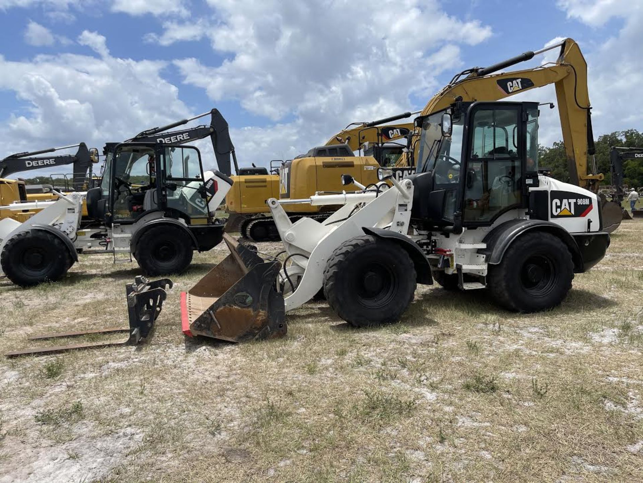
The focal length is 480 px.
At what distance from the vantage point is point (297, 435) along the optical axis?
301 cm

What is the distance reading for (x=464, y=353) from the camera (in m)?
4.38

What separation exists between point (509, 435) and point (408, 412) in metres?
0.64

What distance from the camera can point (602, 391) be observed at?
346cm

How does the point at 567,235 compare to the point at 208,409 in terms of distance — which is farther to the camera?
the point at 567,235

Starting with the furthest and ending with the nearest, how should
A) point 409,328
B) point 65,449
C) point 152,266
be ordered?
point 152,266
point 409,328
point 65,449

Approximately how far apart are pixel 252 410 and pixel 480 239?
146 inches

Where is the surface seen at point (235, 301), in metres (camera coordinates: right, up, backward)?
(-0.83, -0.58, -4.64)

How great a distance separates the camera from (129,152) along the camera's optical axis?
30.5 feet

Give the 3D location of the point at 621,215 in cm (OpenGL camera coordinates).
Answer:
(832, 72, -1341)

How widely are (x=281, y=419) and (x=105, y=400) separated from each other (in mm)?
1373

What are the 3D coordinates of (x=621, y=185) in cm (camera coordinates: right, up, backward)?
(1324, 245, -2139)

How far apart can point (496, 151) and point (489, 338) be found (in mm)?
2315

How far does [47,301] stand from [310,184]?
7296 millimetres

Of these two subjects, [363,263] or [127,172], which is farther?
[127,172]

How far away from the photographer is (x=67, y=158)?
19.2 m

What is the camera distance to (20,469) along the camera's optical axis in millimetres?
2729

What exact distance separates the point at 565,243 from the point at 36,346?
5966 mm

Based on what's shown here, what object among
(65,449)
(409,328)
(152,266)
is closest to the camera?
(65,449)

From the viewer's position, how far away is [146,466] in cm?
273

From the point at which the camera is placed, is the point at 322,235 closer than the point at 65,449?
No

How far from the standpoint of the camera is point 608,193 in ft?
73.6

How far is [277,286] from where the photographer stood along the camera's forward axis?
521 centimetres
